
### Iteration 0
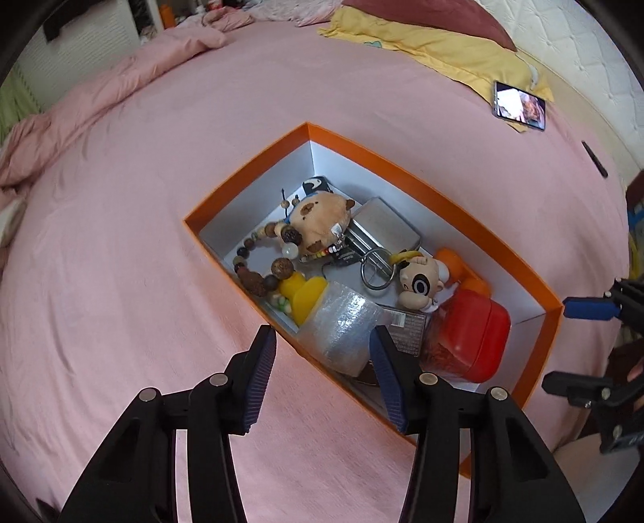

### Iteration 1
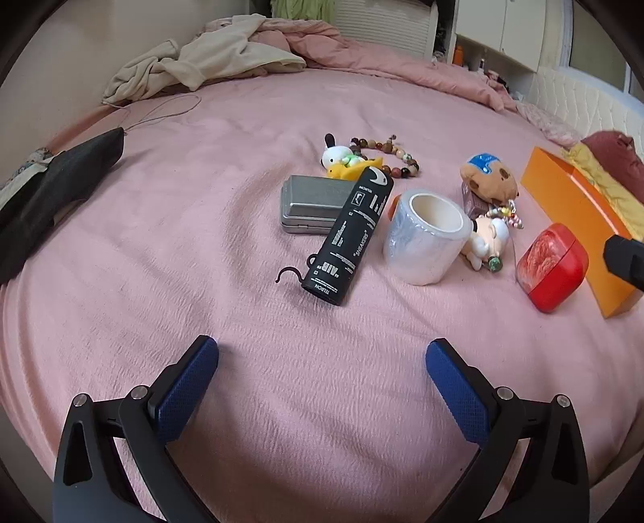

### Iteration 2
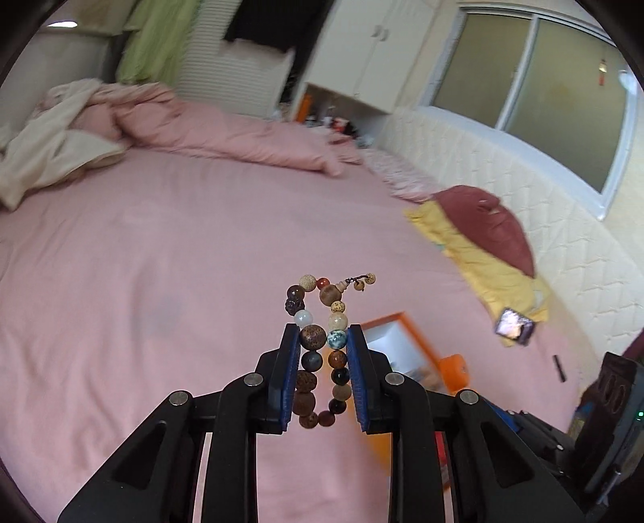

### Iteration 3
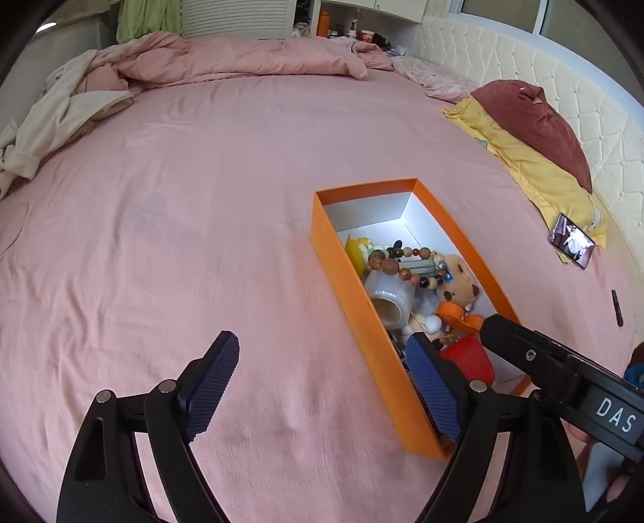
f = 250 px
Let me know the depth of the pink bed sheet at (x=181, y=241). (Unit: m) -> 0.240 m
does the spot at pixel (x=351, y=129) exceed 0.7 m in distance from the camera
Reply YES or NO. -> NO
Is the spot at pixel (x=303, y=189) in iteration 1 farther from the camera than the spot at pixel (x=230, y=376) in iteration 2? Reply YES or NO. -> NO
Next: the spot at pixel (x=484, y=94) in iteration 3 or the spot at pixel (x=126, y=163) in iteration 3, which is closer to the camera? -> The spot at pixel (x=126, y=163) in iteration 3
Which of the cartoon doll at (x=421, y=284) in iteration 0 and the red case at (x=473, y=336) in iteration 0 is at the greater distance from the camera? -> The cartoon doll
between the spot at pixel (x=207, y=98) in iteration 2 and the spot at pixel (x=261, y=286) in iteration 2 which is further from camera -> The spot at pixel (x=207, y=98) in iteration 2
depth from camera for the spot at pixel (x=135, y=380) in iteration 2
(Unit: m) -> 0.201 m
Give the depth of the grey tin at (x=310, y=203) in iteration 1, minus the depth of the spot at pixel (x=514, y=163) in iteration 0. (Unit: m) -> -0.099 m
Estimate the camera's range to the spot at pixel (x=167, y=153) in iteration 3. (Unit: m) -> 0.332 m
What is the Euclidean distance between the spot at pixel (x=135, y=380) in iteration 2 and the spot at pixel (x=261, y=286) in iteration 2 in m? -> 0.242 m
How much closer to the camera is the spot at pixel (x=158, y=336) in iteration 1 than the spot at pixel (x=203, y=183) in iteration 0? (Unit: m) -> 0.139 m
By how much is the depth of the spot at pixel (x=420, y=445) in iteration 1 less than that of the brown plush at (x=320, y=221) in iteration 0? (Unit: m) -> 0.091 m
